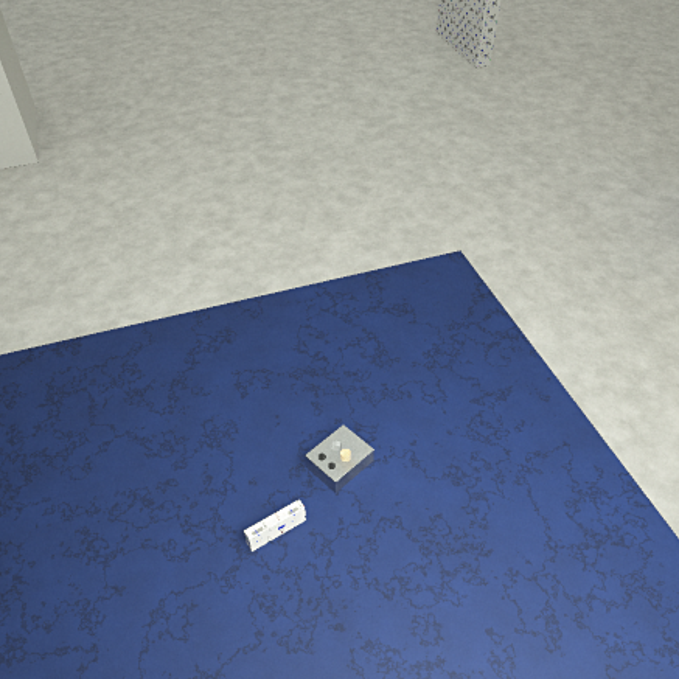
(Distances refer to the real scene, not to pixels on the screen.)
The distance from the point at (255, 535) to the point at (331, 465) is 6 inches.
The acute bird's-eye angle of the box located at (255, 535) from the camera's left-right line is 34 deg.
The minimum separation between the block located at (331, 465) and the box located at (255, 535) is 2 inches.
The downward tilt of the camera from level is 46 deg.
